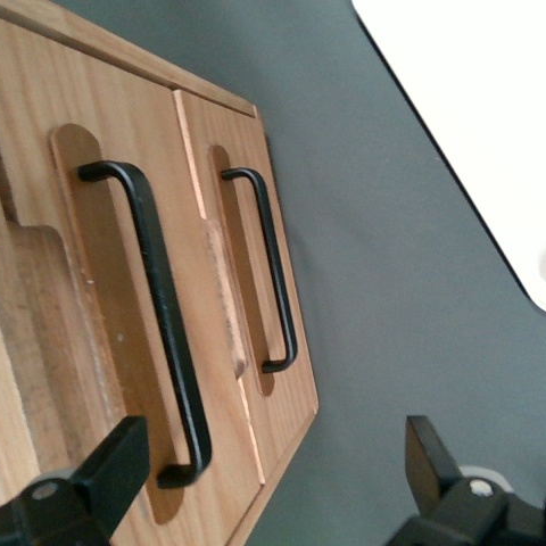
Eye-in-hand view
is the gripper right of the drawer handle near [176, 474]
yes
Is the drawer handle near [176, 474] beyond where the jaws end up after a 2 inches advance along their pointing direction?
yes
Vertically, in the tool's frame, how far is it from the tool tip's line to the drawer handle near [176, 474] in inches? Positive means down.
2.4
